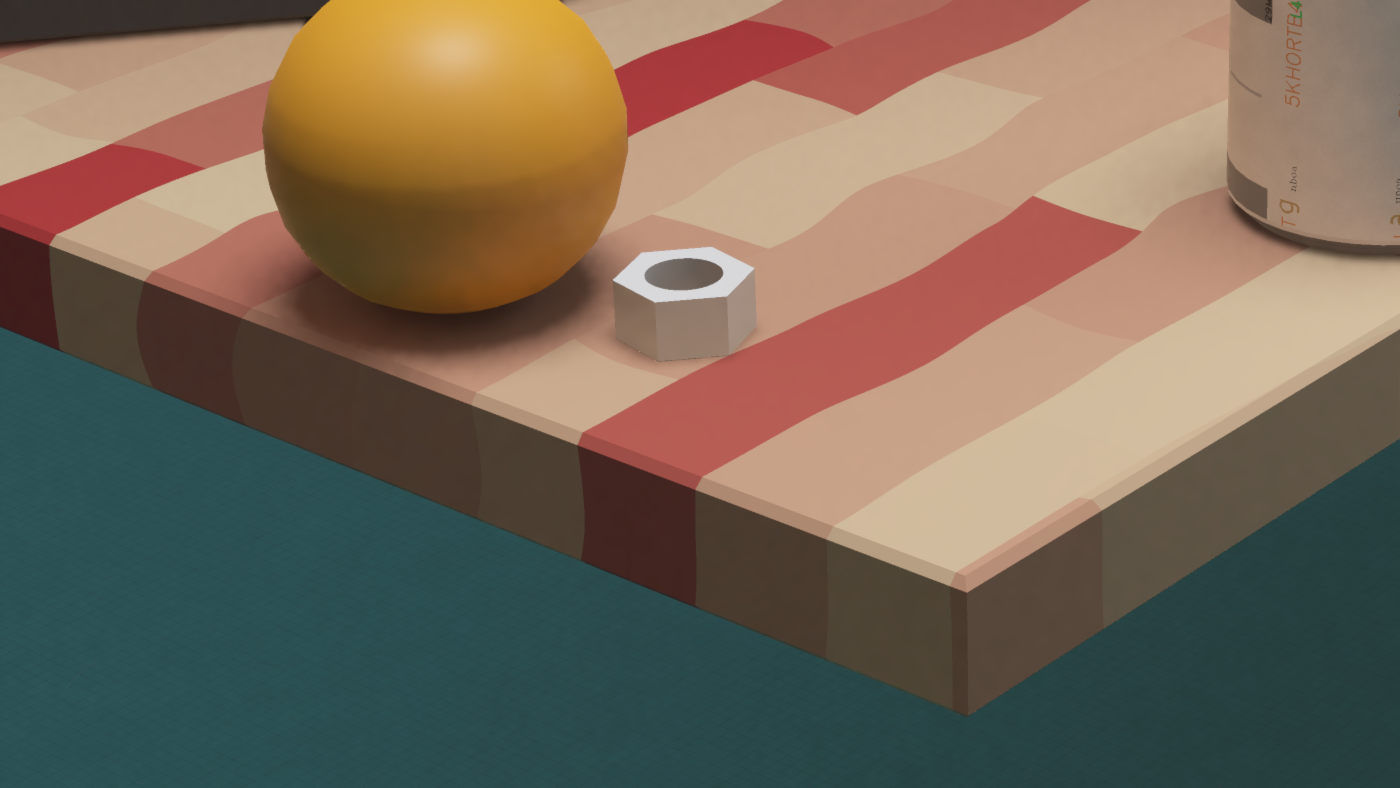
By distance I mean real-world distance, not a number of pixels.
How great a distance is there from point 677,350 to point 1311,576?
1.579 m

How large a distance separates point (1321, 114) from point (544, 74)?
0.165 meters

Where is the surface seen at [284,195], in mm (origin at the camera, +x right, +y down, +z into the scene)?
(-86, -41, 802)

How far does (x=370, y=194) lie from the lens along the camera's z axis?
78.5 cm

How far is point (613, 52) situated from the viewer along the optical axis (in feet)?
3.152

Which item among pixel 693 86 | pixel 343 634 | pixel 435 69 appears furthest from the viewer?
pixel 343 634

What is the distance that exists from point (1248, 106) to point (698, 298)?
0.434 feet

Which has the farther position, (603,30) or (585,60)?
(603,30)

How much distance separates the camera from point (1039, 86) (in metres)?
0.929

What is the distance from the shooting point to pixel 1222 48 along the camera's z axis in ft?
3.107

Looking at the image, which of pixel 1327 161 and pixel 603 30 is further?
pixel 603 30

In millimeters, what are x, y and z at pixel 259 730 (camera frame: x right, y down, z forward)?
(-251, 192, 2213)

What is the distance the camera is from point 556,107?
31.09 inches

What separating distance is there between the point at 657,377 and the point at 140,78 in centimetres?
22.3

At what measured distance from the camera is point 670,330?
0.795 meters

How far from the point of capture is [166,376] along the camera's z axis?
858 mm

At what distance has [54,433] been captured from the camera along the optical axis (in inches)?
101.24
